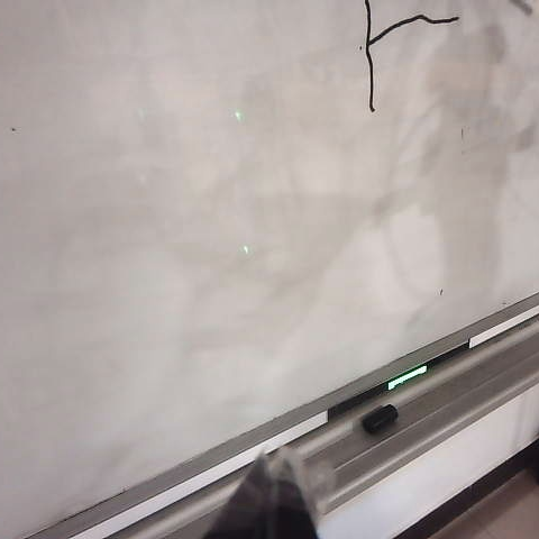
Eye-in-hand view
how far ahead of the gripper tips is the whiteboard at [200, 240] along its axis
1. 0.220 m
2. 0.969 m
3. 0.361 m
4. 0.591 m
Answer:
1
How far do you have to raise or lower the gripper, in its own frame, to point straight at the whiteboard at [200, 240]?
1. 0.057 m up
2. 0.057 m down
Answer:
2
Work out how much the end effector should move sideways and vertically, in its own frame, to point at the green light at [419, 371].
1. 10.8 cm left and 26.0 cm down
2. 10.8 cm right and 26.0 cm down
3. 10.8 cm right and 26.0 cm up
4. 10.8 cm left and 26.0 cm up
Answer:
2
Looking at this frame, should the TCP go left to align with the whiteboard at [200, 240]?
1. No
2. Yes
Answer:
2
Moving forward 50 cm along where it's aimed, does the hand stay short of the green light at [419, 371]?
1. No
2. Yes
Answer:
1
